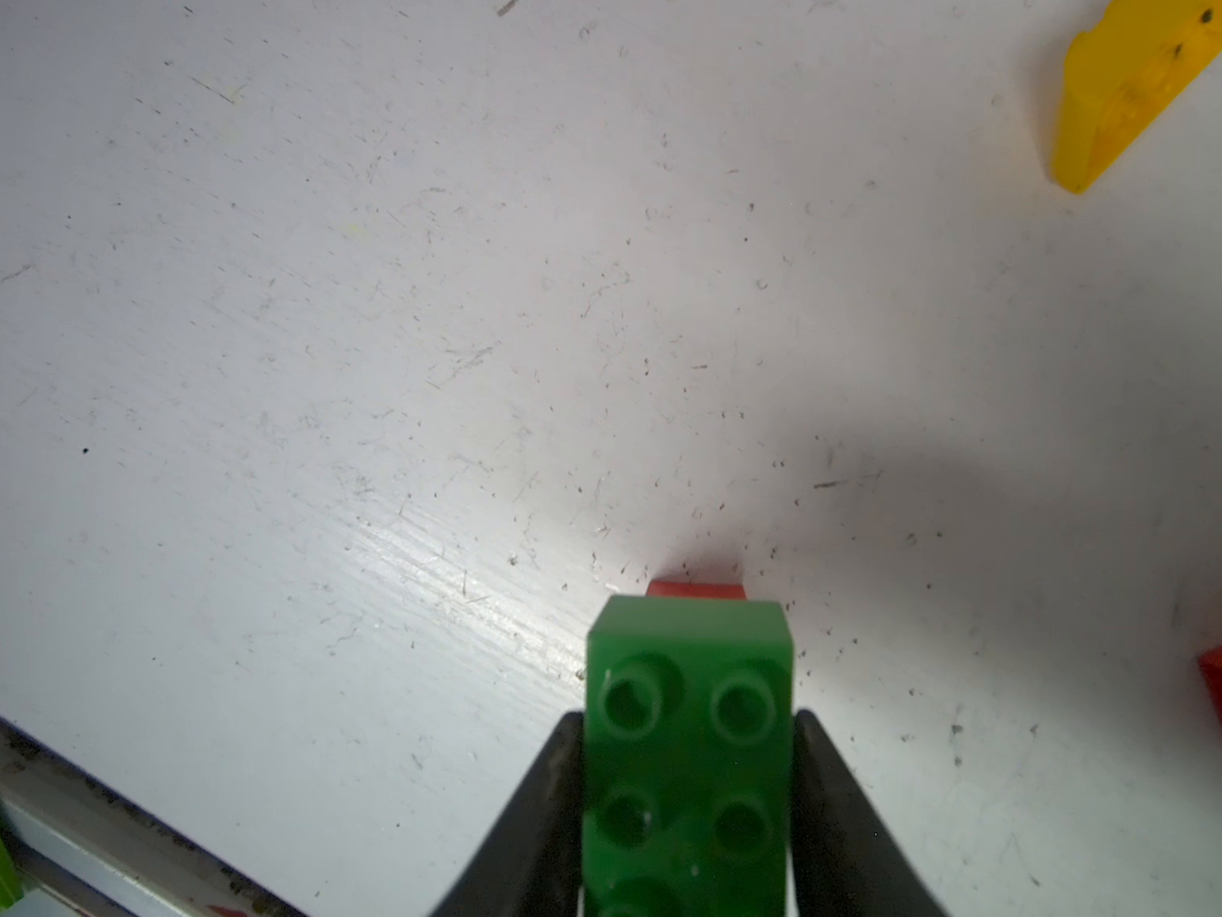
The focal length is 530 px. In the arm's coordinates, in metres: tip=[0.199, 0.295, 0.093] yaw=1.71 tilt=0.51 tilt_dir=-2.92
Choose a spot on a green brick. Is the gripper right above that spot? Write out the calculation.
Green brick: at (689, 664)
Spot straight below the gripper: (691, 740)
Gap right in the picture ≈ 0.001 m
Gap up in the picture ≈ 0.018 m
Picture right, in the arm's axes = (cos(yaw), sin(yaw)) = (cos(1.71), sin(1.71)) = (-0.139, 0.990)
Picture up, in the arm's axes = (-sin(yaw), cos(yaw)) = (-0.990, -0.139)
Move = gap right × picture right + gap up × picture up = 0.001 × (-0.139, 0.990) + 0.018 × (-0.990, -0.139) = (-0.018, -0.002) m
New position = tip + move = (0.199, 0.295) + (-0.018, -0.002) = (0.181, 0.293) m
Distance to move = √((-0.018)² + (-0.002)²) = 0.018 m
Lined up (within 0.02 m)? 0.018 < 0.02, so yes
